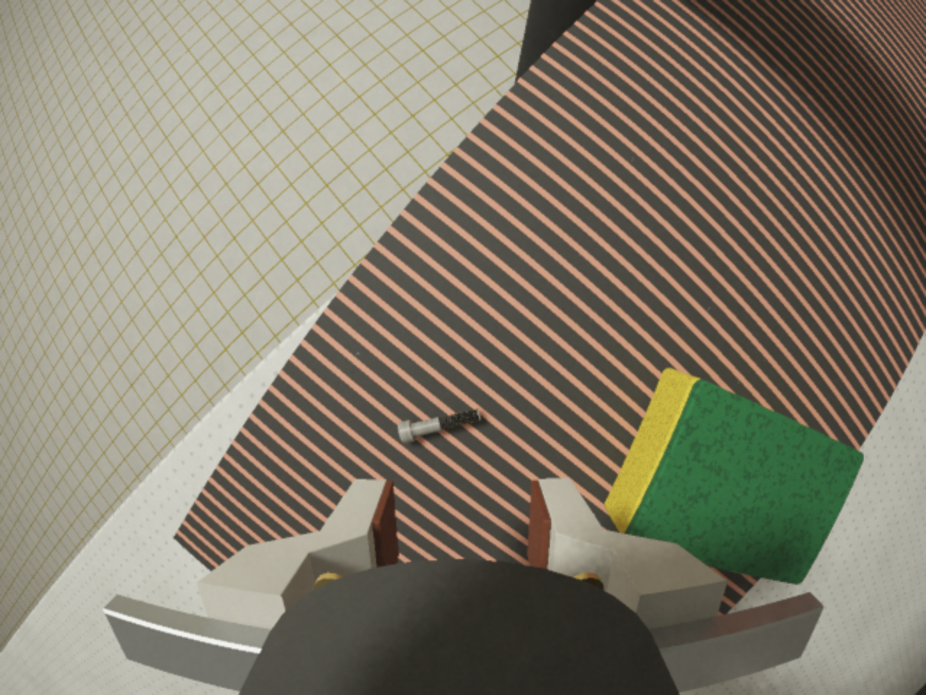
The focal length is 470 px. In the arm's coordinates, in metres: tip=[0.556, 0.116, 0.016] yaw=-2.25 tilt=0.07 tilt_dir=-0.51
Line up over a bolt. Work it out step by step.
Bolt: at (434, 424)
Spot straight below the gripper: (466, 428)
Offset right in the picture ≈ -0.013 m
Offset up in the picture ≈ 0.004 m
Picture right, in the arm's axes = (cos(yaw), sin(yaw)) = (cos(-2.25), sin(-2.25)) = (-0.628, -0.778)
Picture up, in the arm's axes = (-sin(yaw), cos(yaw)) = (0.778, -0.628)
Move = offset right * picture right + offset up * picture up = -0.013 * (-0.628, -0.778) + 0.004 * (0.778, -0.628) = (0.011, 0.008) m
New position = tip + move = (0.556, 0.116) + (0.011, 0.008) = (0.567, 0.124) m
Distance to move = sqrt(0.011^2 + 0.008^2) = 0.014 m
Lined up to begin with (within 0.02 m)? 0.014 < 0.02, so yes
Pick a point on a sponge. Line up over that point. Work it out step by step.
Sponge: at (731, 481)
Spot straight below the gripper: (466, 428)
Offset right in the picture ≈ 0.108 m
Offset up in the picture ≈ -0.016 m
Picture right, in the arm's axes = (cos(yaw), sin(yaw)) = (cos(-2.25), sin(-2.25)) = (-0.628, -0.778)
Picture up, in the arm's axes = (-sin(yaw), cos(yaw)) = (0.778, -0.628)
Move = offset right * picture right + offset up * picture up = 0.108 * (-0.628, -0.778) + (-0.016) * (0.778, -0.628) = (-0.080, -0.074) m
New position = tip + move = (0.556, 0.116) + (-0.080, -0.074) = (0.476, 0.042) m
Distance to move = sqrt((-0.080)^2 + (-0.074)^2) = 0.109 m
Lined up to begin with (within 0.02 m)? 0.109 >= 0.02, so no
